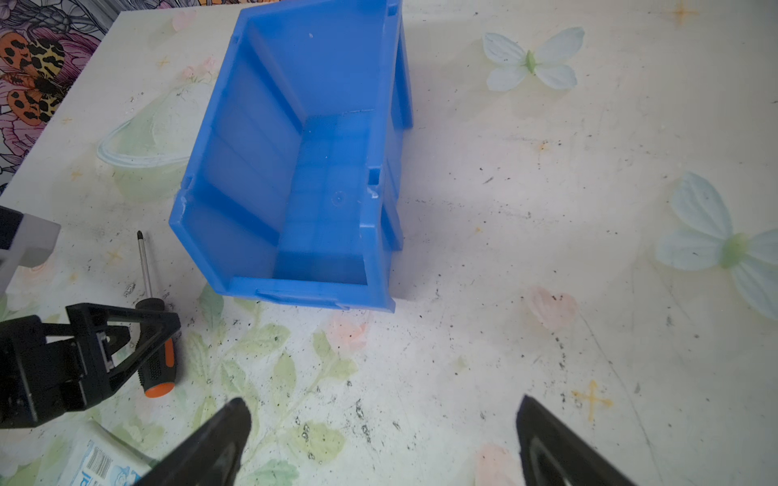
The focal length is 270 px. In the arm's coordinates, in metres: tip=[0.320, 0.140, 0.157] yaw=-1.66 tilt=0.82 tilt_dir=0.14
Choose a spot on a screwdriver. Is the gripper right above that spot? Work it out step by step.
Screwdriver: pixel (158, 370)
Going straight down, the gripper lands at: (420, 376)
Gap right in the image ≈ -0.251 m
Gap up in the image ≈ 0.006 m
Image right, in the arm's axes = (cos(yaw), sin(yaw)) = (cos(-1.66), sin(-1.66)) = (-0.089, -0.996)
Image up, in the arm's axes = (-sin(yaw), cos(yaw)) = (0.996, -0.089)
Move = gap right × image right + gap up × image up = -0.251 × (-0.089, -0.996) + 0.006 × (0.996, -0.089) = (0.028, 0.249) m
Goal = tip + move = (0.320, 0.140) + (0.028, 0.249) = (0.348, 0.389) m
Distance to move = √(0.028² + 0.249²) = 0.251 m
Lined up (within 0.02 m)? 0.251 ≥ 0.02, so no
